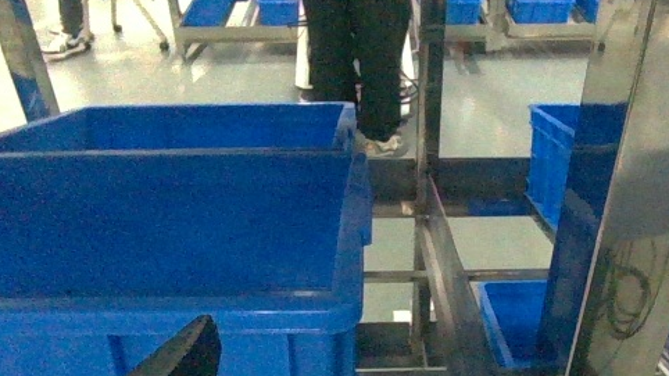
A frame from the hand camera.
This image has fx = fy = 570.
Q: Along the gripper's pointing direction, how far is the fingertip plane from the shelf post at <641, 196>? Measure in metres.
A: 0.085 metres or so.
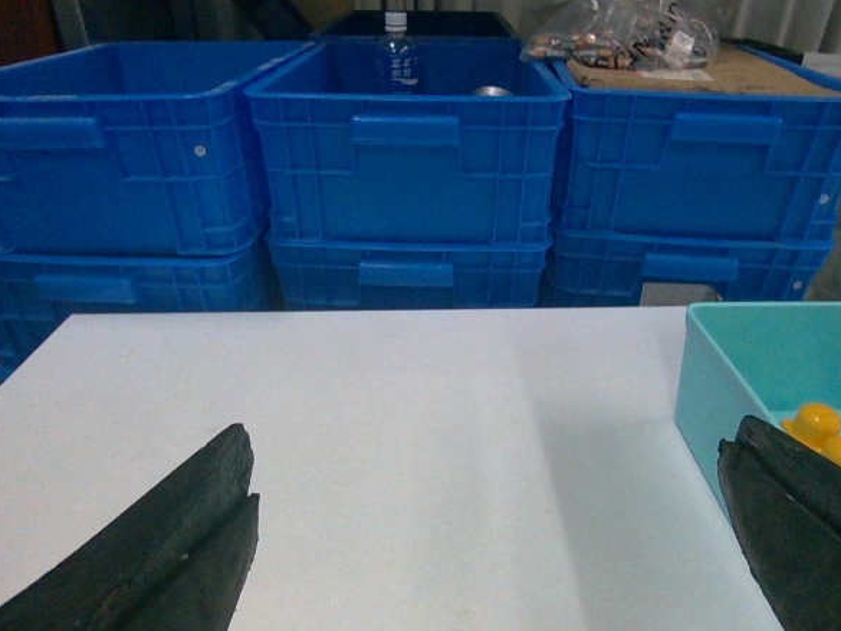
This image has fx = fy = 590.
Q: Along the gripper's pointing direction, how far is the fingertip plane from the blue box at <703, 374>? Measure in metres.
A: 0.243 metres or so.
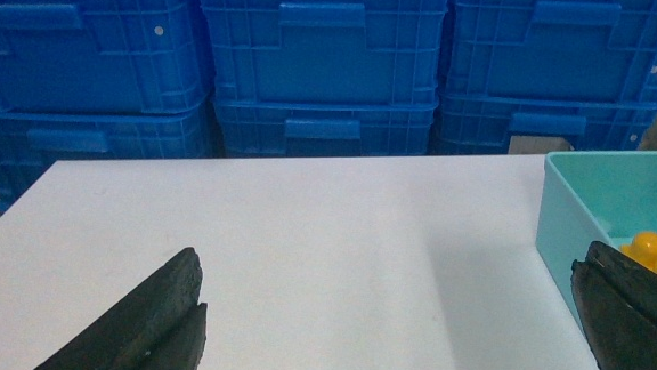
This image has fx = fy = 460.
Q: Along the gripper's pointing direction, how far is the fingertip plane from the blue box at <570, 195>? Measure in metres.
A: 0.228 metres or so.
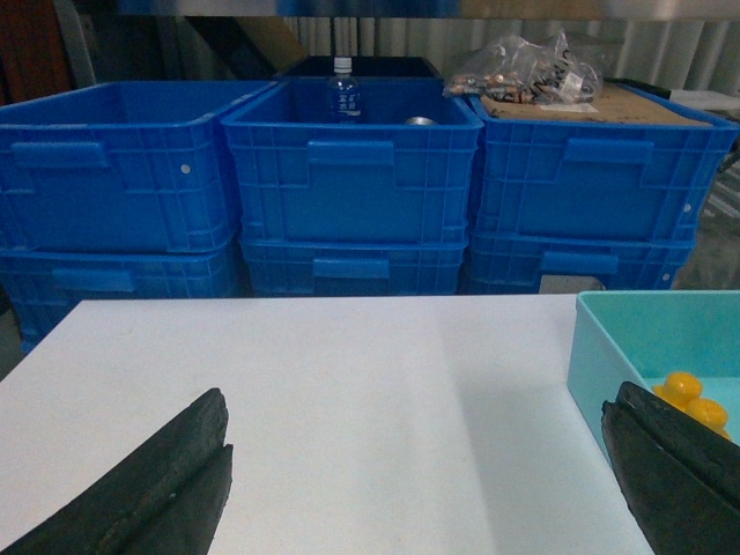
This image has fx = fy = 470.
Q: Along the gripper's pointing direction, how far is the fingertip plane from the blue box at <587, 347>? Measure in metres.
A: 0.248 metres or so.
